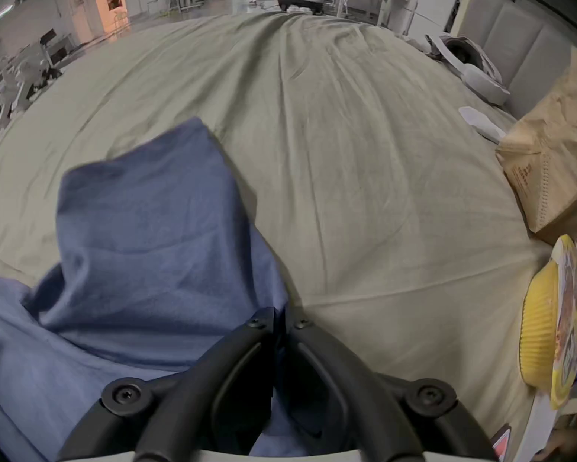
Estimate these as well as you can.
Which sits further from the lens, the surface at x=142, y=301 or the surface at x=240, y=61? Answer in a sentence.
It's the surface at x=240, y=61.
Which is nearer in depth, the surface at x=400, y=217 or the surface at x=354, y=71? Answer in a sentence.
That's the surface at x=400, y=217.
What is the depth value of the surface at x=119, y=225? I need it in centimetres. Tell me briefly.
12.0cm.
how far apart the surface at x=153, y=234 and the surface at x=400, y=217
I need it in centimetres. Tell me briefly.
~16.9cm
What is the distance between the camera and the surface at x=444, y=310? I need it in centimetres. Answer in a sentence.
I'd say 11.2cm.
